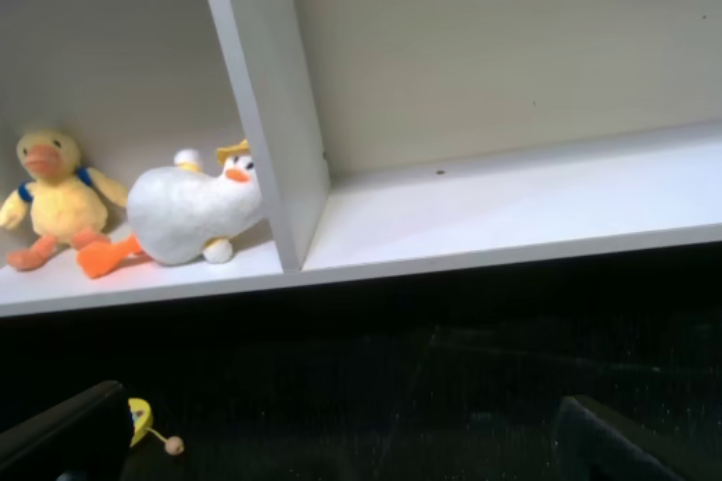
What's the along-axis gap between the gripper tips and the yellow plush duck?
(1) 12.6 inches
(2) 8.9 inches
1
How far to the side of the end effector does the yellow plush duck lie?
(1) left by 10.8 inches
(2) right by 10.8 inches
1
